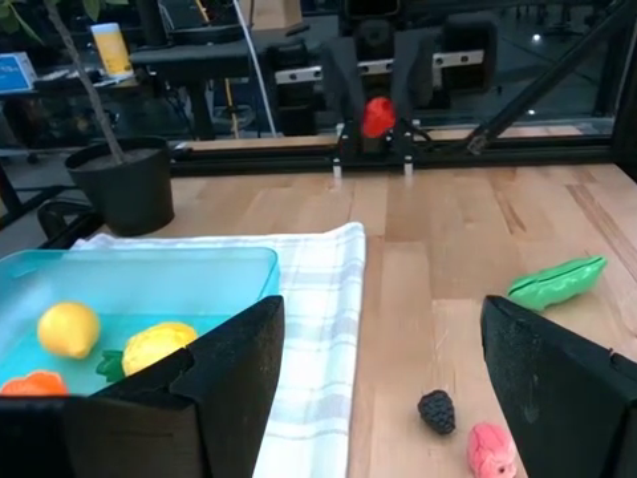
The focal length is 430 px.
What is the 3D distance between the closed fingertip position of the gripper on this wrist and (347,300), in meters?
0.28

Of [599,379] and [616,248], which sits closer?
[599,379]

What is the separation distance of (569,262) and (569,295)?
1.18 inches

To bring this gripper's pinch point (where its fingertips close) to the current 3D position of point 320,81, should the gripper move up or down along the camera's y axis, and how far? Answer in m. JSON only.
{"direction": "up", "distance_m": 0.157}

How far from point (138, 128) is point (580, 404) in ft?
12.34

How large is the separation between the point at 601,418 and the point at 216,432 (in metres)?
0.06

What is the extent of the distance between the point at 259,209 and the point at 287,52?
0.25m

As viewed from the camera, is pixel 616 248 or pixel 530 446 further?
pixel 616 248

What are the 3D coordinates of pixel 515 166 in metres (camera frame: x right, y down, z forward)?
(0.292, -0.107, 0.618)

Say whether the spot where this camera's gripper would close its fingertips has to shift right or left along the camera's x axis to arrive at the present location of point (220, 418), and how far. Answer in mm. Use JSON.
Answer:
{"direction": "left", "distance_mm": 33}

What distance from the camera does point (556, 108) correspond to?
3.23 meters

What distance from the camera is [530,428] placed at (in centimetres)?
8.0

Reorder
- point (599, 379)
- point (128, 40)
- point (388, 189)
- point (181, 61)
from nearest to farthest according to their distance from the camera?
point (599, 379), point (388, 189), point (181, 61), point (128, 40)

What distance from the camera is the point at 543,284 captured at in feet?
1.14

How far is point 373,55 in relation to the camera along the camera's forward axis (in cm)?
35.8

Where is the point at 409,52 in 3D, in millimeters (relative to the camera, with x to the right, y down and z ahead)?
(70, -143, 327)

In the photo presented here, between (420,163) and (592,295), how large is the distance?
327 mm

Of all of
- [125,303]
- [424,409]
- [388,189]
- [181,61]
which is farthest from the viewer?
[181,61]

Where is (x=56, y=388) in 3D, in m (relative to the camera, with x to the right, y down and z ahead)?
(-0.175, 0.100, 0.296)

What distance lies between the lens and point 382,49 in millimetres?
355

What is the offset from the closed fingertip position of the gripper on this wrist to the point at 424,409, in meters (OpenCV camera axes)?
(0.051, 0.090, 0.164)

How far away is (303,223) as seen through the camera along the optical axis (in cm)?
53.5

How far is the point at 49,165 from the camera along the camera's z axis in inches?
134.52

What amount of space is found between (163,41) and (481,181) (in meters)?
0.86

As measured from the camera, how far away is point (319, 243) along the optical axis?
18.89 inches

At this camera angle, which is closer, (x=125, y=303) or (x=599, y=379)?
(x=599, y=379)

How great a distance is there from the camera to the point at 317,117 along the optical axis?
954mm
